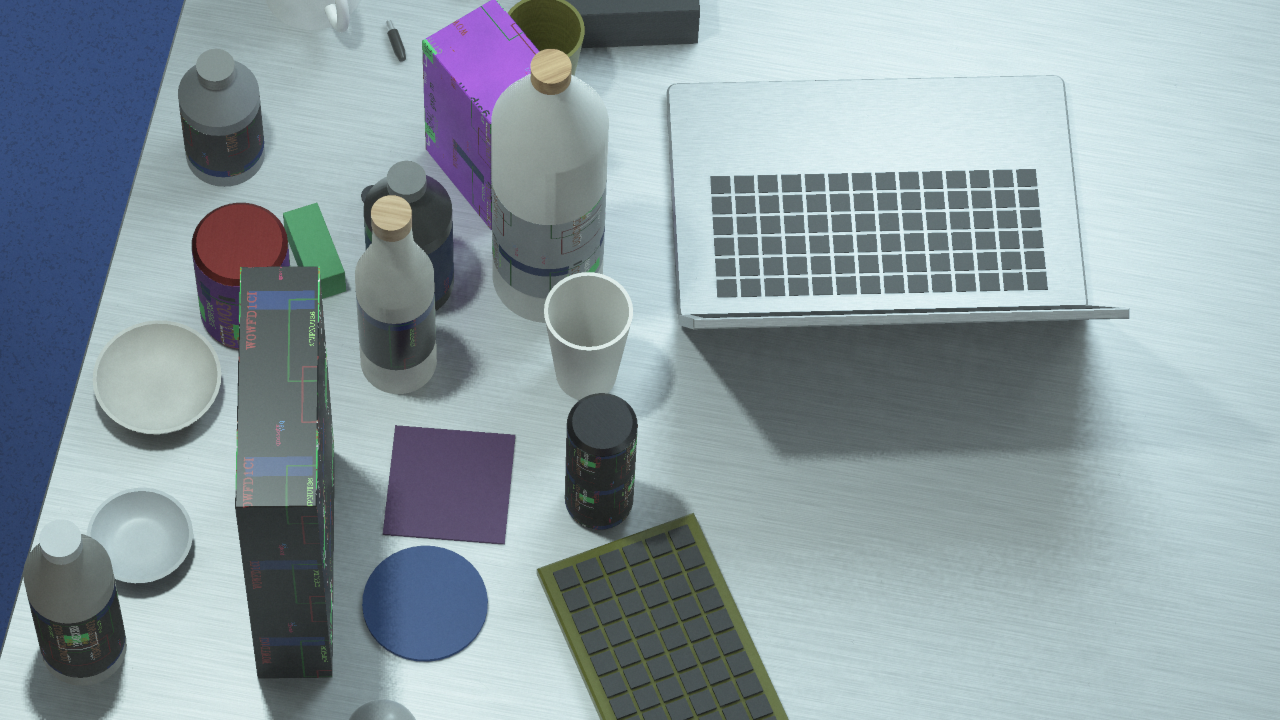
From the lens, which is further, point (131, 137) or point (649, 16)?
point (131, 137)

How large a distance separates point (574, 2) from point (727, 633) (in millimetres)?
558

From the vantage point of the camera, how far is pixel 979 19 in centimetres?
345.0

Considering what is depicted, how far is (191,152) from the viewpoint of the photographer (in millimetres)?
3329

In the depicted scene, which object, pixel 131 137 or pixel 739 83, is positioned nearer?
pixel 739 83

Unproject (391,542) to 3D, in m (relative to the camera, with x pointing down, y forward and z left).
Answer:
(0.140, 3.210, 0.191)

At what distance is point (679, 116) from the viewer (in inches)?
133.23

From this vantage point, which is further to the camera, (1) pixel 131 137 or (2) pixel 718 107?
(1) pixel 131 137

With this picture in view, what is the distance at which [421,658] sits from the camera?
3.161m

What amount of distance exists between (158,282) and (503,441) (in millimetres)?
309

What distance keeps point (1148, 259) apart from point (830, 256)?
0.256m

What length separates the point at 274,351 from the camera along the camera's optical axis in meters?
2.953

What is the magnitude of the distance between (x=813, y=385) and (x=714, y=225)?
15.7 cm

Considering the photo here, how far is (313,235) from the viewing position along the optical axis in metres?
3.299

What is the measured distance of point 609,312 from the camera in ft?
10.628

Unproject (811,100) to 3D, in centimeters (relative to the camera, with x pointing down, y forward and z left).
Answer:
(-21.1, 339.5, -13.9)

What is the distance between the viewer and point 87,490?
3224 millimetres
